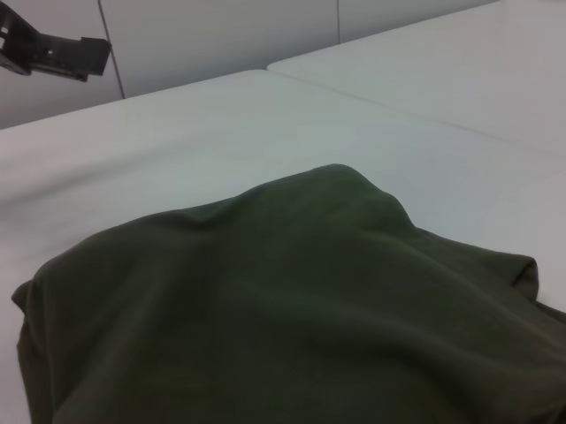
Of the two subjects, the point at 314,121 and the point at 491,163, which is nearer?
the point at 491,163

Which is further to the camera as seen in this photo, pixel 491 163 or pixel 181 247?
pixel 491 163

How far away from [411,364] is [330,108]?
1.478 ft

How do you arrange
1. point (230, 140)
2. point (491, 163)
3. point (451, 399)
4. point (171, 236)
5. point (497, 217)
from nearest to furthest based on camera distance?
1. point (451, 399)
2. point (171, 236)
3. point (497, 217)
4. point (491, 163)
5. point (230, 140)

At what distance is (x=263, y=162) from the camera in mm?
518

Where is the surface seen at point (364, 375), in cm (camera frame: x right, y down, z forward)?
(3.3, 7.1, 23.4)

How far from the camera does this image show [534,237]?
355 millimetres

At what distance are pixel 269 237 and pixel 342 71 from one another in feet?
1.704

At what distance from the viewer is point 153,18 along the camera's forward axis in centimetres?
80.4

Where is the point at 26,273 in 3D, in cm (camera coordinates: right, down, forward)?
(-18.7, 4.3, 38.7)

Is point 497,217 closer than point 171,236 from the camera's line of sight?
No

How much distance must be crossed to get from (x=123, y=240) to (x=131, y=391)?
0.099m

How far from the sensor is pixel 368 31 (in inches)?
39.28

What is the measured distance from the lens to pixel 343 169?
38.0 cm

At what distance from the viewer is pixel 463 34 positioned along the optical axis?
0.891 metres

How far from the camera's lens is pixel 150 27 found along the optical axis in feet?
2.649

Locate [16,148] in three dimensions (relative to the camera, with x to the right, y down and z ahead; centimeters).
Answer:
(-31.4, -7.5, 62.6)

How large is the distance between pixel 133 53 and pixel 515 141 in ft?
1.864

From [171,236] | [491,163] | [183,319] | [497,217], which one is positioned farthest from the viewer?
[491,163]

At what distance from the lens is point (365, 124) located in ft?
1.898

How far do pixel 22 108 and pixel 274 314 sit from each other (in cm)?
64.6

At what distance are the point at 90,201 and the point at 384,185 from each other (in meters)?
0.259

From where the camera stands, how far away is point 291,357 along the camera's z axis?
9.67 inches
